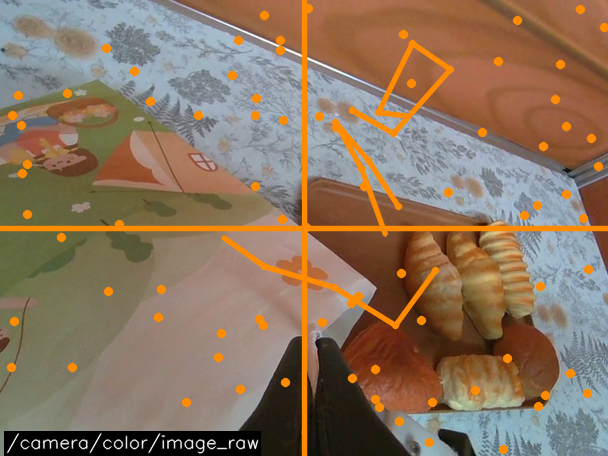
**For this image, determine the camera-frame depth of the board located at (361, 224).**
48.3cm

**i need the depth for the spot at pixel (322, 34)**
56.2cm

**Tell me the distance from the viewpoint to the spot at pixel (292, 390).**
6.5cm

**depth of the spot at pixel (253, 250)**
20.4cm

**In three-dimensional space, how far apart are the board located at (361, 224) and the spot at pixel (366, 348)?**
16.3cm

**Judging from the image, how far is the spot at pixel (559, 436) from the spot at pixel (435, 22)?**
61.2cm

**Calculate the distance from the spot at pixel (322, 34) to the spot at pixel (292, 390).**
59.3cm

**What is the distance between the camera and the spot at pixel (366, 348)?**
38.3cm

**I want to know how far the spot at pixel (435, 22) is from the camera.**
54.7cm

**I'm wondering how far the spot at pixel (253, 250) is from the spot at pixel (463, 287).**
37.9cm

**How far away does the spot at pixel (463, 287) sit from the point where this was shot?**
49.1cm

